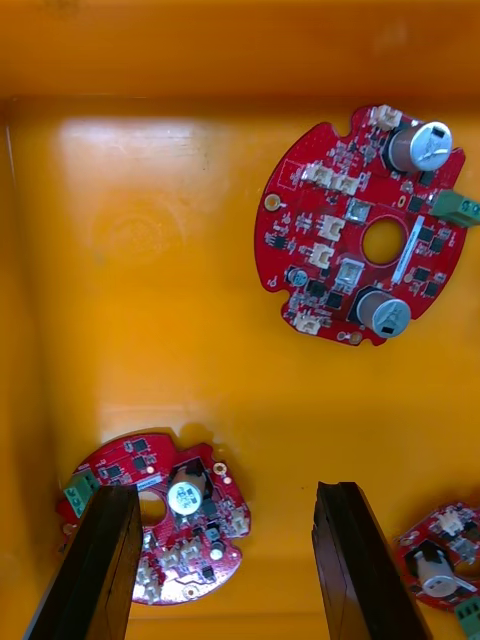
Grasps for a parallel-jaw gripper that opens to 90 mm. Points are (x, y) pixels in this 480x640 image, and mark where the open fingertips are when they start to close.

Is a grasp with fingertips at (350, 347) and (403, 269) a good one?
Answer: Yes

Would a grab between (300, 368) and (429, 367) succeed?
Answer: No

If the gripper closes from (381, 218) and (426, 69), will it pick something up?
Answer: No

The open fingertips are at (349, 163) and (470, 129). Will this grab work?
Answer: Yes

